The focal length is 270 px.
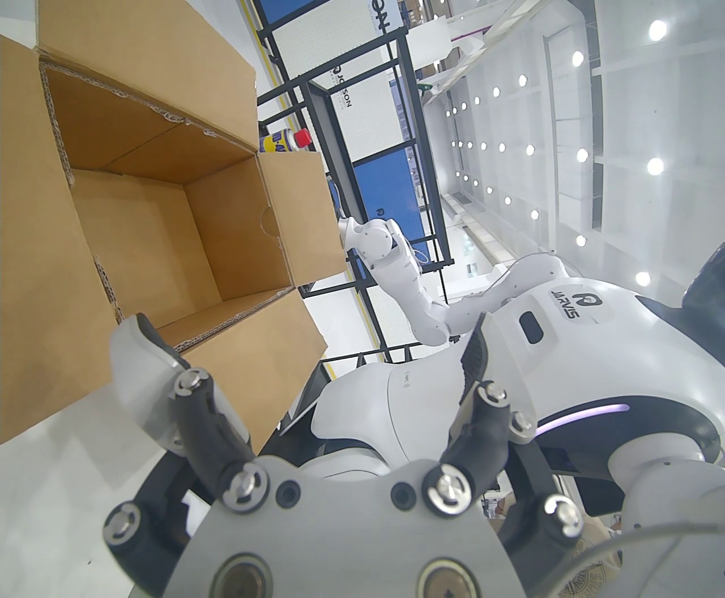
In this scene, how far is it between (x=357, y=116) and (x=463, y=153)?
170.28 inches

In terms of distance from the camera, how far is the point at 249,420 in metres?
0.265

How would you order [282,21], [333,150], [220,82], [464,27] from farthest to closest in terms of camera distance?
[464,27], [282,21], [333,150], [220,82]

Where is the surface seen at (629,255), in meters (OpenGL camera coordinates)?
(4.251, 0.721, -3.798)

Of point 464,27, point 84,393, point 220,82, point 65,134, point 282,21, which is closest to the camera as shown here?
point 84,393

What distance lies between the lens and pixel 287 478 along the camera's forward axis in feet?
0.200

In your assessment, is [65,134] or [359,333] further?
[359,333]

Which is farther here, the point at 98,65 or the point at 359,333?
the point at 359,333

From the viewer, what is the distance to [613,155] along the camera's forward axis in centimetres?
360.2

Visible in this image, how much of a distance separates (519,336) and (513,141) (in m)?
6.076

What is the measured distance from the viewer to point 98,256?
30.8 cm

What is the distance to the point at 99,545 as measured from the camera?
249 millimetres

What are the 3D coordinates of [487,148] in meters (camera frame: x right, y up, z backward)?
(2.946, 3.255, -5.518)

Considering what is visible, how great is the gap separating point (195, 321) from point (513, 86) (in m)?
6.342

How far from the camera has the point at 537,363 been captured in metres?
0.353

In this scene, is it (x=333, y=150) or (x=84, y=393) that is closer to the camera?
(x=84, y=393)

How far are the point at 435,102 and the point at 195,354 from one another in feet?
23.056

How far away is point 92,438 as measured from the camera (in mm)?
270

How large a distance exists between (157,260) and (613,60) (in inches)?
221.21

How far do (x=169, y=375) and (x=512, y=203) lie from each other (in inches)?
260.75

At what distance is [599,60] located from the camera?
3.246m

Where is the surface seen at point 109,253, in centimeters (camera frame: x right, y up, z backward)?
(-29.4, 6.1, -32.2)

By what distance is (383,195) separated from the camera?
10.031 ft
